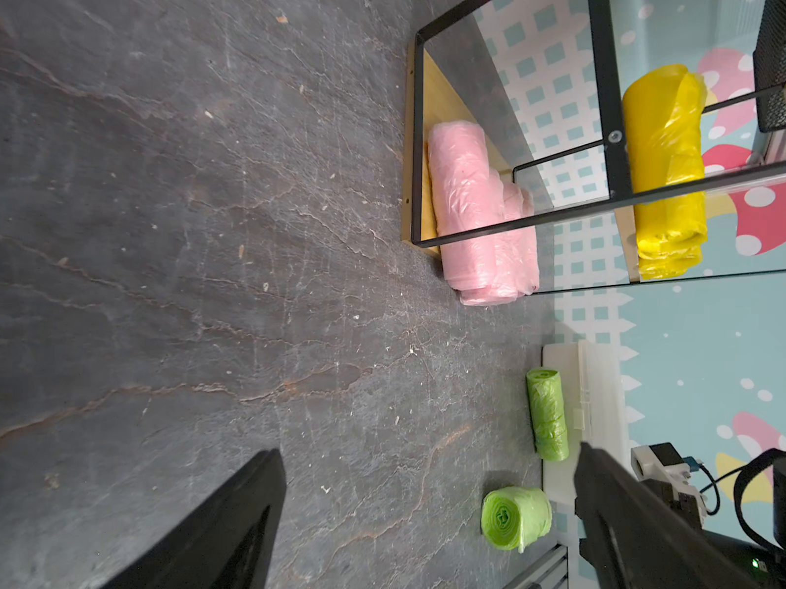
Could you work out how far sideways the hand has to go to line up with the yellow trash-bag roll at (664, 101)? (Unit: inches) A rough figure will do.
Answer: About 7 in right, I think.
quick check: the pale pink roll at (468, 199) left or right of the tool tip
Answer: Should be right.
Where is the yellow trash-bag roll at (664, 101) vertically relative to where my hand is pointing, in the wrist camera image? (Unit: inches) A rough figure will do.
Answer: 4 in up in the tool frame.
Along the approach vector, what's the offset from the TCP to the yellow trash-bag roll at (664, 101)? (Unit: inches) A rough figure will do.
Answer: Approx. 9 in.
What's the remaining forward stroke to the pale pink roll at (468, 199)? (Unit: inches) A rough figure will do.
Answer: 9 in or so.
